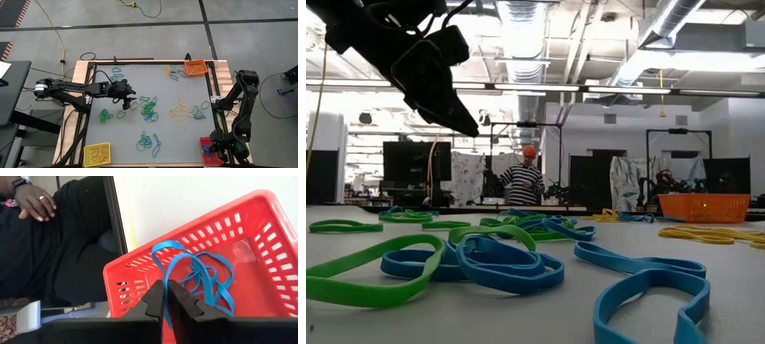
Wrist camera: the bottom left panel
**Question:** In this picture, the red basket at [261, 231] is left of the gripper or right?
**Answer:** right

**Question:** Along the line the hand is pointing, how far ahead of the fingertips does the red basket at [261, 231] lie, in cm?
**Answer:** 1.7 centimetres

